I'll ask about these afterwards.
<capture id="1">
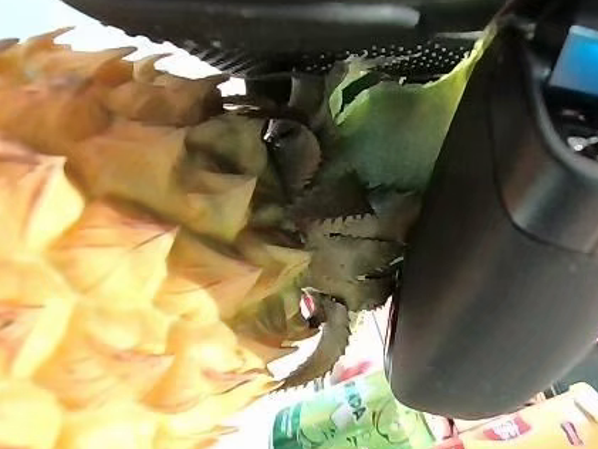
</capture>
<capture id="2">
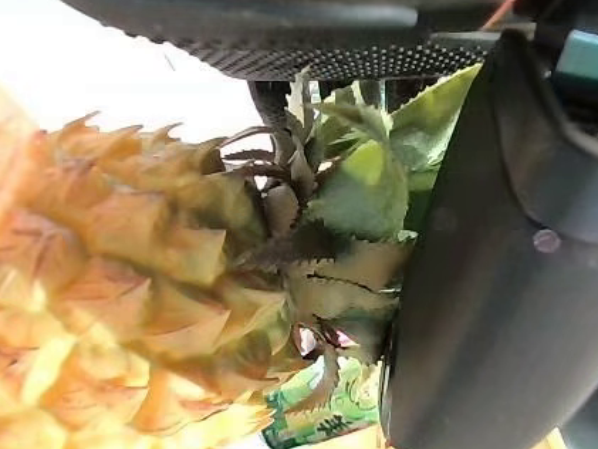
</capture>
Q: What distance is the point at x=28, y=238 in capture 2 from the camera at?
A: 83 millimeters
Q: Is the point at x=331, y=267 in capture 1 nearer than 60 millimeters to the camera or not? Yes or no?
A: No
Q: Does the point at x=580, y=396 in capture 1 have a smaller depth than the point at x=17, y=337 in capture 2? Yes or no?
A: No
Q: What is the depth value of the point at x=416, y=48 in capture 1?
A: 64 millimeters
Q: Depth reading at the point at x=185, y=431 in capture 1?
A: 82 millimeters
